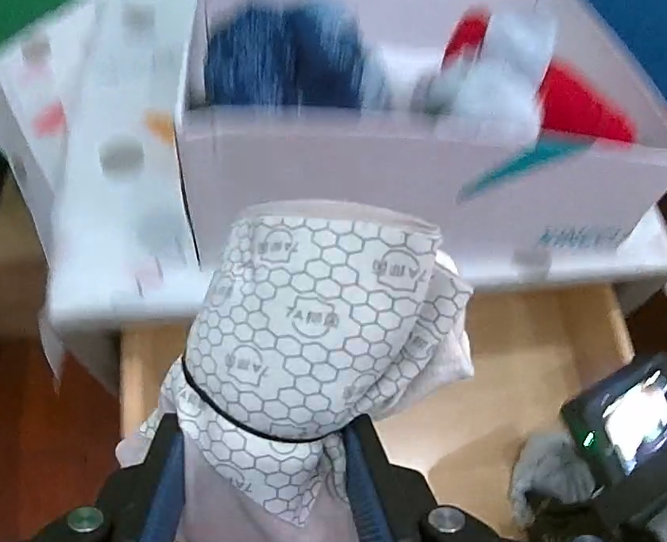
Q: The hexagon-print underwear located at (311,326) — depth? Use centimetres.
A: 10.5 centimetres
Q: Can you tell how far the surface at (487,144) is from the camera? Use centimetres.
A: 21.2 centimetres
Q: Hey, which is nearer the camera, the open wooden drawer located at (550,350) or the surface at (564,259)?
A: the surface at (564,259)
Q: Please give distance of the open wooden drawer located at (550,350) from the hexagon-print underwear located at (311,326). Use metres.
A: 0.411 metres
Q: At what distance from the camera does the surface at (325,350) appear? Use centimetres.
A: 10.5 centimetres
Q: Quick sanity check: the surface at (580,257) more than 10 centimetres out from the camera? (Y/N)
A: Y
